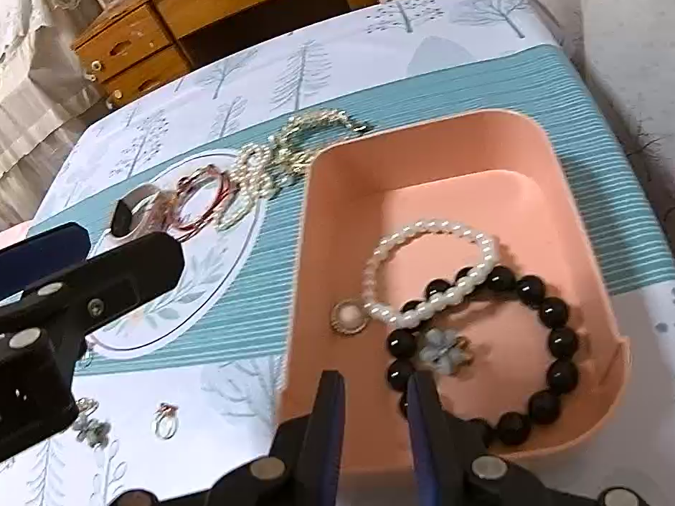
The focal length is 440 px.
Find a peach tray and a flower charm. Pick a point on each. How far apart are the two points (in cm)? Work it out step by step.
Peach tray: pixel (490, 171), depth ≈ 25.1 cm
Flower charm: pixel (442, 352), depth ≈ 18.7 cm
Offset in the image plane ≈ 10.3 cm
Depth offset = 25.1 − 18.7 = 6.4 cm
Straight-line distance = √(offset in the image plane² + depth offset²) = √(10.3² + 6.4²) = 12.1 cm
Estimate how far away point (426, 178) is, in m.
0.260
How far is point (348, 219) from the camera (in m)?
0.257
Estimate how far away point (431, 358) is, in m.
0.191
